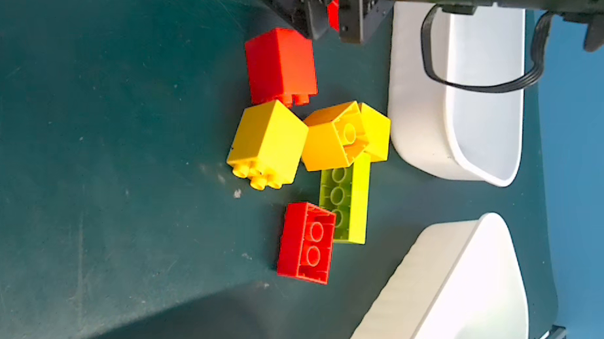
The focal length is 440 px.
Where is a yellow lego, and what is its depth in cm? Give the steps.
Position in the image: (271, 133)
Edges: (254, 187), (282, 104)
Span in pixels = √((282 − 254)² + (187 − 104)²) = 88 px
Actual span ≈ 5.2 cm
Distance from the camera = focal length × actual span / span in pixels = 440 × 5.2 / 88 = 26.0 cm
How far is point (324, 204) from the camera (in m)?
0.328
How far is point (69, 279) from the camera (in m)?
0.213
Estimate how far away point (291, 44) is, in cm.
27.4
